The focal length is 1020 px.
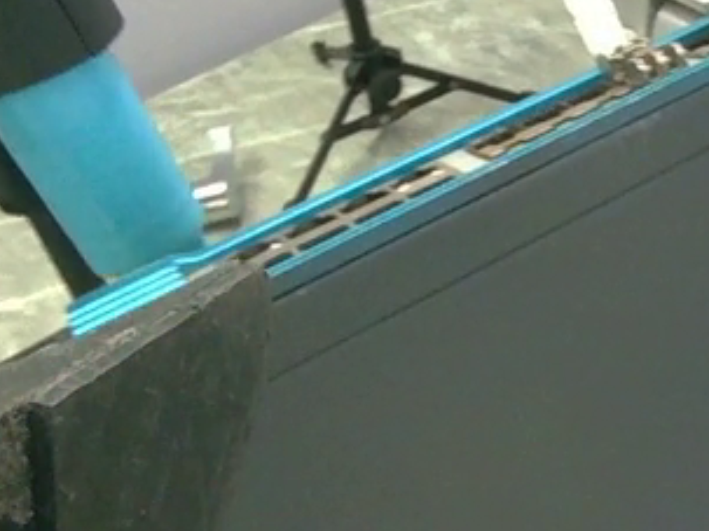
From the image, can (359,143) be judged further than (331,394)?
Yes

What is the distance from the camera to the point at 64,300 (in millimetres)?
673

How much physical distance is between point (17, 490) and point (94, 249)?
0.621 feet

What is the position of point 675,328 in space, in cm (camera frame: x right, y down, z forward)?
(8.3, 1.7, 25.9)

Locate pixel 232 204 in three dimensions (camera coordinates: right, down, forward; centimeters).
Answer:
(-7.3, -4.0, 67.9)

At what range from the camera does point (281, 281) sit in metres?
0.223

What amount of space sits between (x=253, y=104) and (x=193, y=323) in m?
0.656

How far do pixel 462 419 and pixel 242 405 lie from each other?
10.4 centimetres

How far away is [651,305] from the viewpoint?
10.00 inches

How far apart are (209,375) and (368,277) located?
0.092 meters

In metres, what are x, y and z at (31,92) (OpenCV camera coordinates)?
(-0.072, -0.041, 0.255)

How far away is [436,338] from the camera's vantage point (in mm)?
237

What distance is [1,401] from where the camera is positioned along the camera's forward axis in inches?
4.07

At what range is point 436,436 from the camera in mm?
245

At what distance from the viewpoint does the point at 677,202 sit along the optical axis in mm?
247

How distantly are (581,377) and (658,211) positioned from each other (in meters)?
0.046

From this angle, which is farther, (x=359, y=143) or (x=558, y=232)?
(x=359, y=143)

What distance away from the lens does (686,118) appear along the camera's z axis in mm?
241

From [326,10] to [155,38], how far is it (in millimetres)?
145

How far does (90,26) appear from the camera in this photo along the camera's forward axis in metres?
0.251
